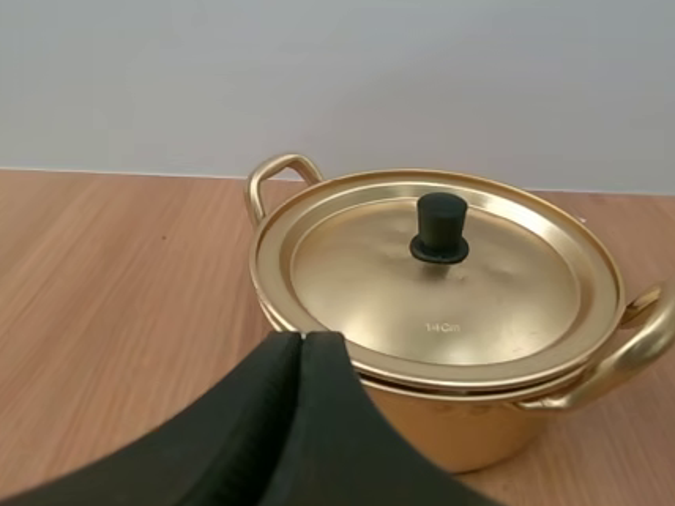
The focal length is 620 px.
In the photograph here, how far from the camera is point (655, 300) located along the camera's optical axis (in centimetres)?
23.8

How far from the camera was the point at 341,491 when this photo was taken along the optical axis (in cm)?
6.3

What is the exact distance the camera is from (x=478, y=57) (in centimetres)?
43.8

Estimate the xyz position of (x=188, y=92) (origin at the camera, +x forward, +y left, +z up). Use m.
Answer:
(0.467, 0.114, 0.123)

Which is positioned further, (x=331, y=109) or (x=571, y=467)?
(x=331, y=109)

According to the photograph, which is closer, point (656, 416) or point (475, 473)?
point (475, 473)

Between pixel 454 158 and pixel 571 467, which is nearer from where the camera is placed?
pixel 571 467

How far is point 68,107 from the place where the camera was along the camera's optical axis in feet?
1.573

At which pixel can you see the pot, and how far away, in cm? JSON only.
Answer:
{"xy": [464, 364], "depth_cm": 22.6}

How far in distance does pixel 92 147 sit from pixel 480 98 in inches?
12.21

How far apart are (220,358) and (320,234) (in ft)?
0.290

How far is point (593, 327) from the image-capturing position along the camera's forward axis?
0.243 m

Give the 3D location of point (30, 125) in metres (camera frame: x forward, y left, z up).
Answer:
(0.489, 0.242, 0.102)

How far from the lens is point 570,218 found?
308 mm

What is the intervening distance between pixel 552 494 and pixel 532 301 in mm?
83

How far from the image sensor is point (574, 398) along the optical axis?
0.745 feet

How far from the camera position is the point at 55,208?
18.11 inches

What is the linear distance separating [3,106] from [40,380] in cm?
26.7
